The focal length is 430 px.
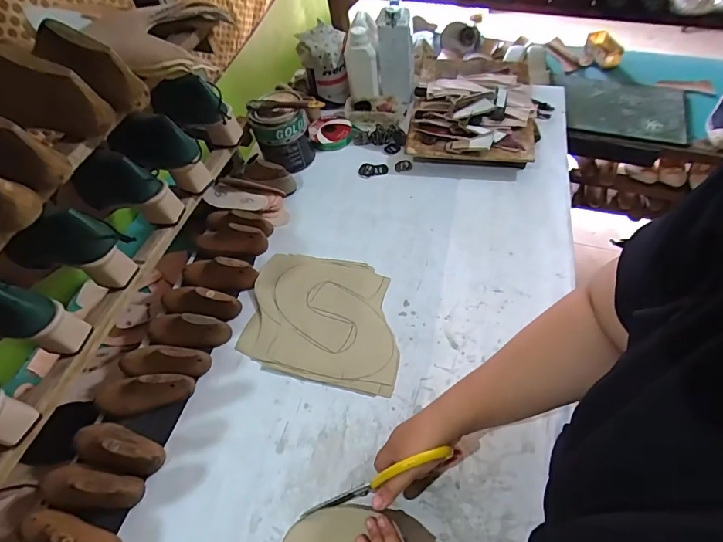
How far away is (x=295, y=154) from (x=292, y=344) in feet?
1.366

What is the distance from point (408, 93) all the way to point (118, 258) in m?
0.738

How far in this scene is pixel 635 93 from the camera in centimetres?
120.7

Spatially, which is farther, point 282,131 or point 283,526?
point 282,131

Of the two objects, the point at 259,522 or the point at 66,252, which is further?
the point at 66,252

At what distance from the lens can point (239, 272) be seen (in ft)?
2.473

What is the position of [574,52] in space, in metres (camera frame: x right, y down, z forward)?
(0.654, -0.673, 1.273)

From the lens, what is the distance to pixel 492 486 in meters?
0.553

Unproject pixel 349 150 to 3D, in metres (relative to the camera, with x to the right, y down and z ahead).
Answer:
(-0.024, -0.267, 0.963)

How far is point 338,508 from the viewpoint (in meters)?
0.548

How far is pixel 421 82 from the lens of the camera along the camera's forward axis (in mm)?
1016

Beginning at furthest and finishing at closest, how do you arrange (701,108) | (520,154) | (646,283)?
(701,108), (520,154), (646,283)

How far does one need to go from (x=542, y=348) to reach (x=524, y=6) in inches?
39.26

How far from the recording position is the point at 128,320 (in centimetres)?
90.8

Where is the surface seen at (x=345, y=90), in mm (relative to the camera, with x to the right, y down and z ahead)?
(-35, -425, 1022)

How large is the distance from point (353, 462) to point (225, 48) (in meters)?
1.252

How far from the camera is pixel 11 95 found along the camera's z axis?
0.543m

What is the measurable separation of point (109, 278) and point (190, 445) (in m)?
0.268

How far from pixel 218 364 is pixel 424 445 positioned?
36.8 centimetres

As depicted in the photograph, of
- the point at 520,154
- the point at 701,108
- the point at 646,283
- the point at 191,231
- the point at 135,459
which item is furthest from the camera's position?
the point at 701,108

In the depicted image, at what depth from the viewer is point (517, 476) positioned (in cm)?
55.3

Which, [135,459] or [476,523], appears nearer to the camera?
[476,523]

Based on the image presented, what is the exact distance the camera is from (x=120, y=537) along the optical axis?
58.0 centimetres
